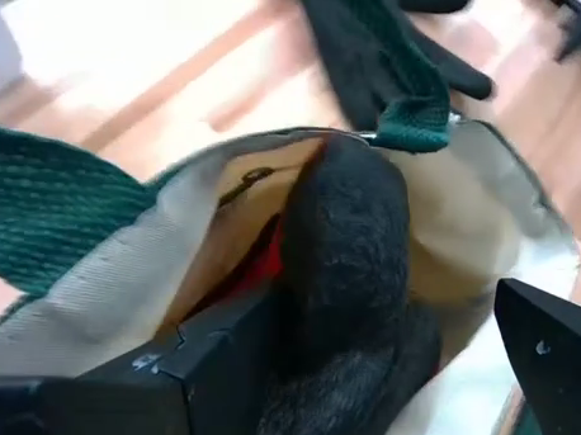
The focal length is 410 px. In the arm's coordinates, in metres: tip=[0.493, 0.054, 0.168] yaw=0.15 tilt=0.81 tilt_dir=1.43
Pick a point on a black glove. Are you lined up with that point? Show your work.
Black glove: at (343, 274)
Where the gripper would land if it went straight down: (390, 304)
Error right in the picture ≈ -0.015 m
Error up in the picture ≈ 0.004 m
Picture right, in the arm's axes = (cos(yaw), sin(yaw)) = (cos(0.15), sin(0.15)) = (0.989, 0.149)
Picture up, in the arm's axes = (-sin(yaw), cos(yaw)) = (-0.149, 0.989)
Move = error right × picture right + error up × picture up = -0.015 × (0.989, 0.149) + 0.004 × (-0.149, 0.989) = (-0.015, 0.002) m
Goal = tip + move = (0.493, 0.054) + (-0.015, 0.002) = (0.478, 0.056) m
Length of the move = √((-0.015)² + 0.002²) = 0.015 m
Lined up (within 0.02 m)? 0.015 < 0.02, so yes
